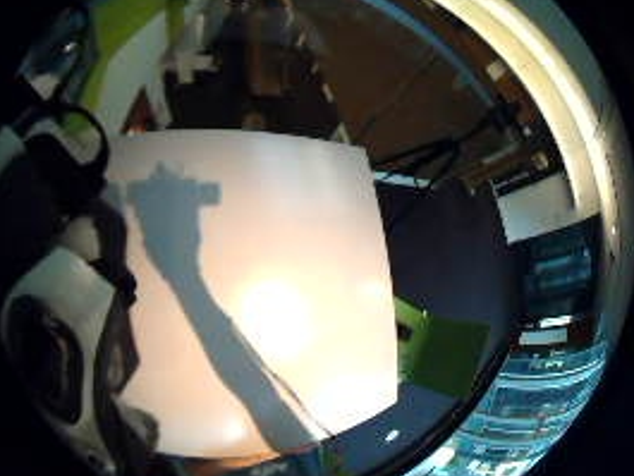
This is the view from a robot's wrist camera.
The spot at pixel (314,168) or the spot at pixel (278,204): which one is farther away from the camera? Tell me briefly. The spot at pixel (314,168) sits farther back.
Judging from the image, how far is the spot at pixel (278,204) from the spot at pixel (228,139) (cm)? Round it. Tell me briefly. 21 centimetres or so.
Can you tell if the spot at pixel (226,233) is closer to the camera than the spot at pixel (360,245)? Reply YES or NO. YES.
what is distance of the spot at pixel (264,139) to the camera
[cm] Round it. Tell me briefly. Approximately 42 centimetres.
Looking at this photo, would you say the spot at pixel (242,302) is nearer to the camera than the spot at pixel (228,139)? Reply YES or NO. YES.
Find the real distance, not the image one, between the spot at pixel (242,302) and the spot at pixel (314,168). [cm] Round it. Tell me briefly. About 36 centimetres apart.
